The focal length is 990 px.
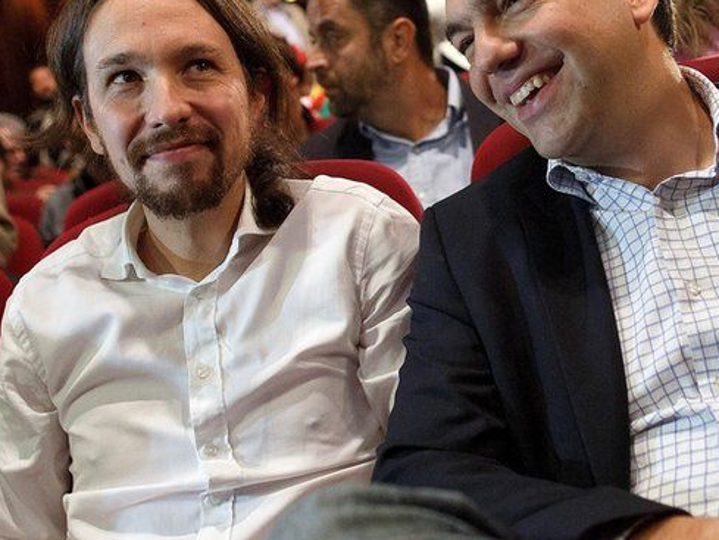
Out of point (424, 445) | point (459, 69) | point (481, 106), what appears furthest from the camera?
point (459, 69)

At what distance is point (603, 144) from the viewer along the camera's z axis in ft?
4.04

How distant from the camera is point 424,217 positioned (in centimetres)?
134

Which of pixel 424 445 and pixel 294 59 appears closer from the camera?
pixel 424 445

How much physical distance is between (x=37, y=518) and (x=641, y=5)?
3.53ft

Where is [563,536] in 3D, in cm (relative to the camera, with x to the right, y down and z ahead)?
(20, 25, 94)

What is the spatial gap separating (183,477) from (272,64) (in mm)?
677

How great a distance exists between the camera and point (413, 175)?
306 centimetres

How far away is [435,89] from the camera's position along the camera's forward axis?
319cm

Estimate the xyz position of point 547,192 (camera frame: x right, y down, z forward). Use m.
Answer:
(0.25, -0.10, 1.29)

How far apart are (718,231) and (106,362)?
0.81 m

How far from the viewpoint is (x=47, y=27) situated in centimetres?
170

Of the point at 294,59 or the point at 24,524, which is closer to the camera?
the point at 24,524

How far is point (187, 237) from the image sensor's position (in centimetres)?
143

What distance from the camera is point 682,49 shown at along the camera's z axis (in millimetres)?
2344

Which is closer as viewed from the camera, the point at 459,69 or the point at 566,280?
the point at 566,280

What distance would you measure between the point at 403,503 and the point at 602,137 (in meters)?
0.60

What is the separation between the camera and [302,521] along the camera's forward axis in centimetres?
81

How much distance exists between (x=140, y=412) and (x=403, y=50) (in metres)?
2.05

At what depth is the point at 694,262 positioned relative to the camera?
45.9 inches

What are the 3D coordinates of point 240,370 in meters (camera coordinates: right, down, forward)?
(-0.16, 0.13, 1.33)

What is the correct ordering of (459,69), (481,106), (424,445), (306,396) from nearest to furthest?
(424,445)
(306,396)
(481,106)
(459,69)

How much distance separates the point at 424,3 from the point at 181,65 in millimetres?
2046
